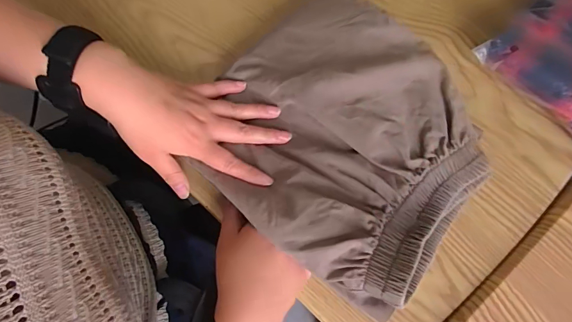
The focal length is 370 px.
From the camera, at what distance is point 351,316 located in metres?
0.352

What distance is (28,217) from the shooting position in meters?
0.203

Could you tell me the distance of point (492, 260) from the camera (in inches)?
14.99

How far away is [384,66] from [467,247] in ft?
0.636

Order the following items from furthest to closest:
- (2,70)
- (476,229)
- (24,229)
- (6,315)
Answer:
(476,229), (2,70), (24,229), (6,315)

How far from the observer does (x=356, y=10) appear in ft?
1.207

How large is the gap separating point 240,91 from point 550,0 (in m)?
0.348

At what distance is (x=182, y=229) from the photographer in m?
0.543

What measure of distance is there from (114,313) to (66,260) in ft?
0.157

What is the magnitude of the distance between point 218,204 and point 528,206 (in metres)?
0.309

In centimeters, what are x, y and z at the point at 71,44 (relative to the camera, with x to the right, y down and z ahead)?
(-16.6, -9.0, 26.3)

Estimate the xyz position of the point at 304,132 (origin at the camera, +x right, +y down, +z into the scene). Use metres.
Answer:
(0.017, -0.028, 0.361)

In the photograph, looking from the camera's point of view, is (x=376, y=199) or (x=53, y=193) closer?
(x=53, y=193)

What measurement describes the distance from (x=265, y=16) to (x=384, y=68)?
0.507 feet

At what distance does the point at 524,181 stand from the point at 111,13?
0.480 metres

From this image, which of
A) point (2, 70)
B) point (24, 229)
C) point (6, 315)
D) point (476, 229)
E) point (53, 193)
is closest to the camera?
point (6, 315)

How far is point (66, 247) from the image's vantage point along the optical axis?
224 mm

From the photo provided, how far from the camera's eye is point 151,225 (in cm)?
46.0

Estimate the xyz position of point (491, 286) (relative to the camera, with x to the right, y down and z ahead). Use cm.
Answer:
(18.9, 11.6, 37.0)

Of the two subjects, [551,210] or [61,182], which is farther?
[551,210]

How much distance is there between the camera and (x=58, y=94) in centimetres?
27.1

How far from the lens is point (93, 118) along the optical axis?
32.5cm

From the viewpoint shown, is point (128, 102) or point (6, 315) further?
point (128, 102)
